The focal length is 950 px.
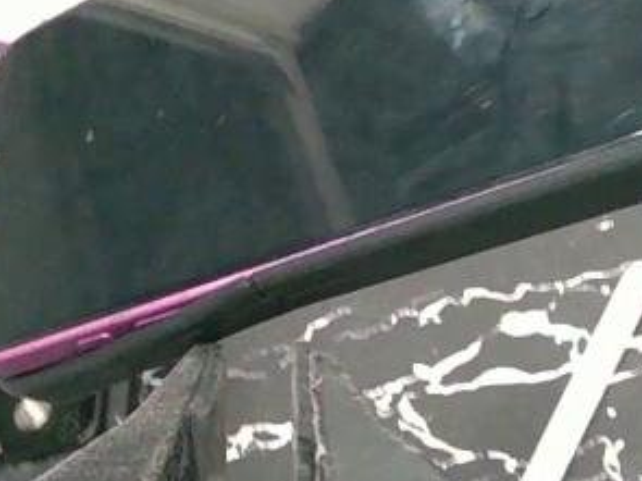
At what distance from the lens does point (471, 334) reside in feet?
1.376

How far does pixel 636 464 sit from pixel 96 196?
0.889 feet

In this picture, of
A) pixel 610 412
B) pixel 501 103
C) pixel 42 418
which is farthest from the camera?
pixel 42 418

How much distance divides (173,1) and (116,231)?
4.2cm

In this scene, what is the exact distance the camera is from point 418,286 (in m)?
0.449

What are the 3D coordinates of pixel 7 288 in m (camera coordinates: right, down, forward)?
(-0.054, 0.008, 0.160)

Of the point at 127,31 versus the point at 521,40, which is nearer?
the point at 521,40

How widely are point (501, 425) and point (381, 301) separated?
0.297 feet

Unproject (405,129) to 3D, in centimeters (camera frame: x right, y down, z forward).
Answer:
(1.1, -1.5, 12.7)

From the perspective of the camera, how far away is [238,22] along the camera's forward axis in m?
0.152

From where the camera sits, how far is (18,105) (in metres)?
0.176

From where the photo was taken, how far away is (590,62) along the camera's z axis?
11.5cm

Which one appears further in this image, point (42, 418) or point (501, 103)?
point (42, 418)

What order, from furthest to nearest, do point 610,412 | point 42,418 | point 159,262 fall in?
1. point 42,418
2. point 610,412
3. point 159,262

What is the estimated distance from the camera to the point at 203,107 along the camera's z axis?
14.9cm

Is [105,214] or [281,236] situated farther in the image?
[105,214]

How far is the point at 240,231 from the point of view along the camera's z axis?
137 millimetres

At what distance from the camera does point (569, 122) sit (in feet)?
0.373

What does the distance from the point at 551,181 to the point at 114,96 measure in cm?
8.2

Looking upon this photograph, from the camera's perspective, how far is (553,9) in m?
0.120

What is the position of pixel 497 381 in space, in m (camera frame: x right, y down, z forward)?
(0.074, 0.060, 0.400)

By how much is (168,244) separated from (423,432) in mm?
272

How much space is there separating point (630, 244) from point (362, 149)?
32.3cm
